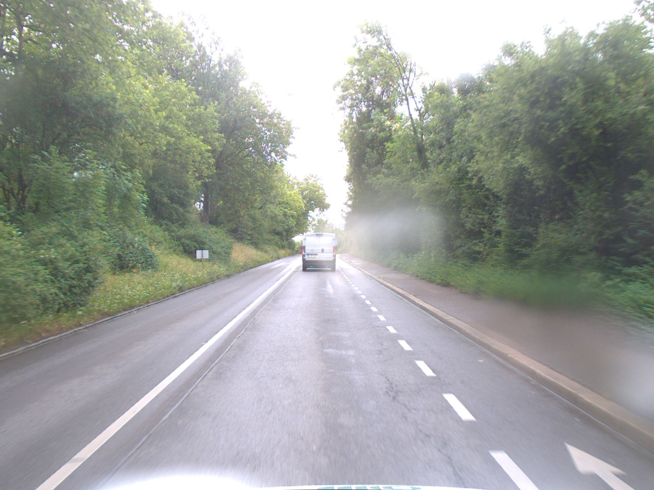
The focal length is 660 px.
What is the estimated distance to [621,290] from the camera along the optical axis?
10.0 metres

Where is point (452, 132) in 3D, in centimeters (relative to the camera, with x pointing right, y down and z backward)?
(386, -328, -2021)

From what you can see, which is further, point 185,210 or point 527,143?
point 185,210

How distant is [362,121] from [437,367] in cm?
4066

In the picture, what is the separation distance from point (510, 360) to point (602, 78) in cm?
475

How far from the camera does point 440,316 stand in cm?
1427

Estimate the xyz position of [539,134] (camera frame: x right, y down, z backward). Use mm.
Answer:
(3640, -1803, -11258)

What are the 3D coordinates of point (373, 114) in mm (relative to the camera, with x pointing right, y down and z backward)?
(3166, -8418, -44395)

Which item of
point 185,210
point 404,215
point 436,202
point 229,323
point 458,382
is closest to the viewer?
point 458,382

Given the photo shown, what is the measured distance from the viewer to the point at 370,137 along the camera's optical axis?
147ft

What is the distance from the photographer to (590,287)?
10.1 metres

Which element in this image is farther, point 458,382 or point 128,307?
point 128,307

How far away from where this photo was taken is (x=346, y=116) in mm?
48881

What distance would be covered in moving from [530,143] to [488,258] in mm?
8815

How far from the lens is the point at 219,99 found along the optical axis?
50.3 metres

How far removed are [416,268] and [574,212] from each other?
1748 cm

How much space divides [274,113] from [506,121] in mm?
41393

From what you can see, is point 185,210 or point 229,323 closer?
point 229,323

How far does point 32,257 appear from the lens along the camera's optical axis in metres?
13.1

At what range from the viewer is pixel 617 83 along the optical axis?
1010 cm

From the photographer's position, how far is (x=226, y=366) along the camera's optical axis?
8344 mm

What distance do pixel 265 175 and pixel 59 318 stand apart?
145ft

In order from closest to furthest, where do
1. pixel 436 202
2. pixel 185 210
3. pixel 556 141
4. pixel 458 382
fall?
pixel 458 382 → pixel 556 141 → pixel 436 202 → pixel 185 210
